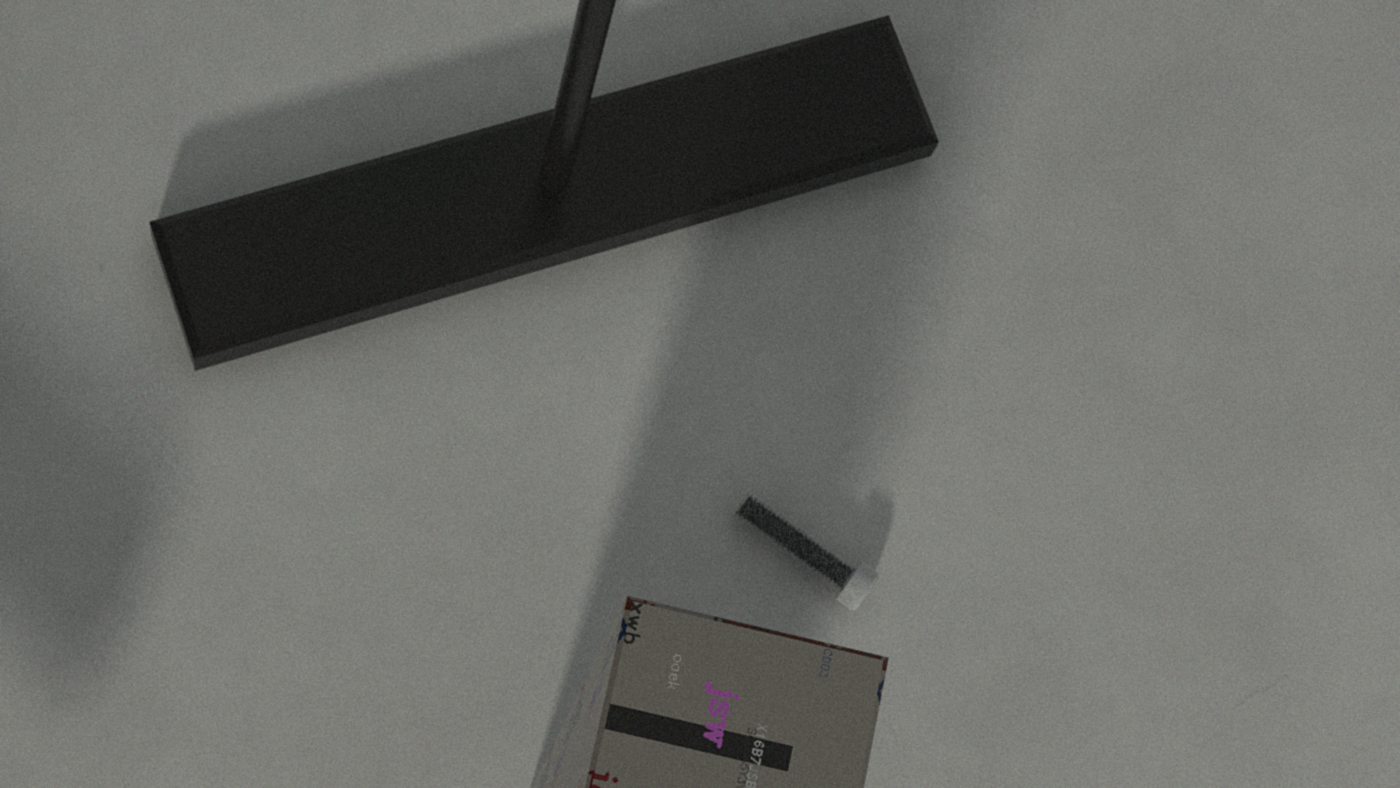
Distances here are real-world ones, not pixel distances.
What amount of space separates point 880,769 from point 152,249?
0.589 ft

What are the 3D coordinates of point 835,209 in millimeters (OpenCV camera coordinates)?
(28, -39, 606)

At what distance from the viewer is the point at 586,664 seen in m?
0.571

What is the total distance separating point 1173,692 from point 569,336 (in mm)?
142

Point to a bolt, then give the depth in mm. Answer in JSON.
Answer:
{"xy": [811, 553], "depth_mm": 577}

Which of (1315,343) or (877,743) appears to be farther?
(1315,343)

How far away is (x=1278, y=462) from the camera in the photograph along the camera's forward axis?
1.980ft

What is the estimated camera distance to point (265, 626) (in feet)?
1.852

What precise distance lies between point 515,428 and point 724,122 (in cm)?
7.7

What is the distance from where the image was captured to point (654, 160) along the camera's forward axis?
59.1 cm

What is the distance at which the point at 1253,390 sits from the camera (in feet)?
1.993

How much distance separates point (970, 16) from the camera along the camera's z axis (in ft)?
2.046

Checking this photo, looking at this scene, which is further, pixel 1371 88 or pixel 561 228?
pixel 1371 88

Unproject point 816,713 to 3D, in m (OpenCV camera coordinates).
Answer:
(0.016, 0.044, 0.395)

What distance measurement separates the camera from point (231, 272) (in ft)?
1.877

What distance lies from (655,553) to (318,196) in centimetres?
9.8

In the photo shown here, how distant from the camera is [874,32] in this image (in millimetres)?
606

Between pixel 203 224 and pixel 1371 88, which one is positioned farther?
pixel 1371 88
